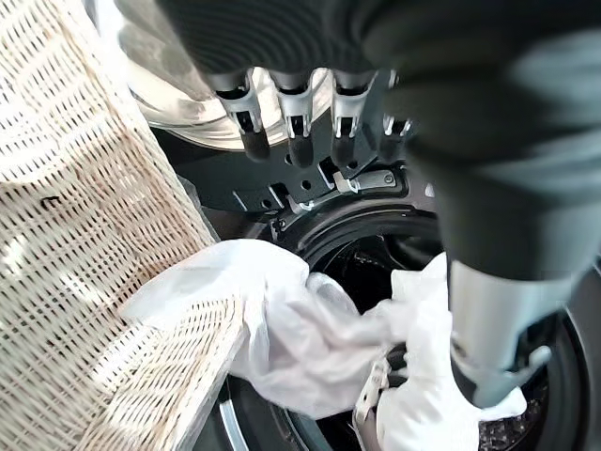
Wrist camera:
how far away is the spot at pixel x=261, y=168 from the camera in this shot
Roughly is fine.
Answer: 13 in
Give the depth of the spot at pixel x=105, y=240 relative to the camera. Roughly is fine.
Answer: 9 in
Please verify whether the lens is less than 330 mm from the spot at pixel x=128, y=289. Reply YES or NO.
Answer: YES
